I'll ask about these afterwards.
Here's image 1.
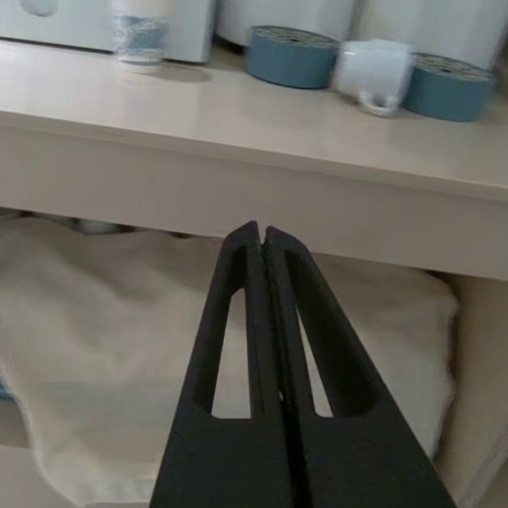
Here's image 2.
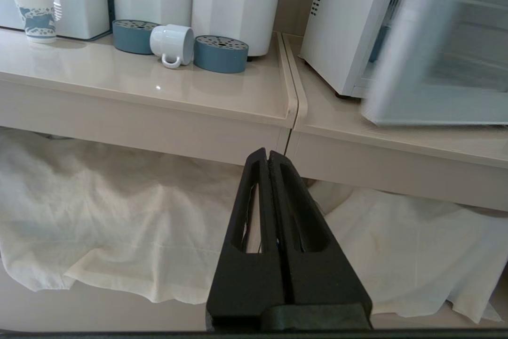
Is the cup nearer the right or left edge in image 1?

Right.

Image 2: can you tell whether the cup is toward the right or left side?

Left.

